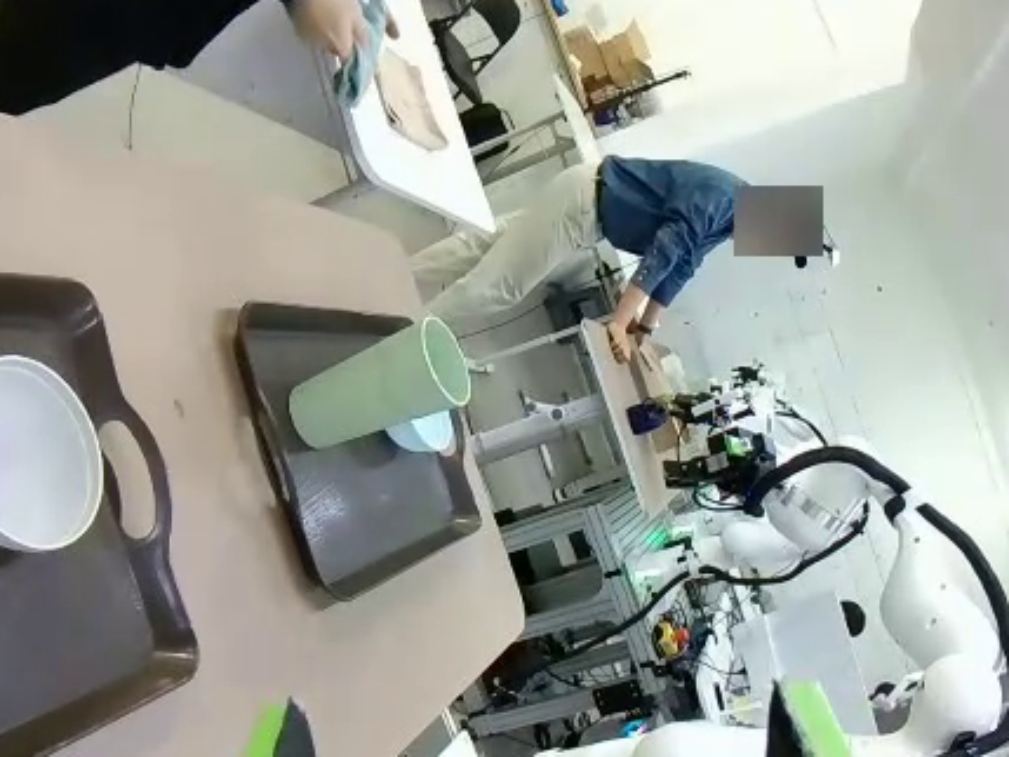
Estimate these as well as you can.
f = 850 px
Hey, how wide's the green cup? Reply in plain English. Just about 0.072 m.
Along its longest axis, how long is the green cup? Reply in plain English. Roughly 0.173 m.
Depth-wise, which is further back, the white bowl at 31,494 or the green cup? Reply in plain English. The green cup is the more distant one.
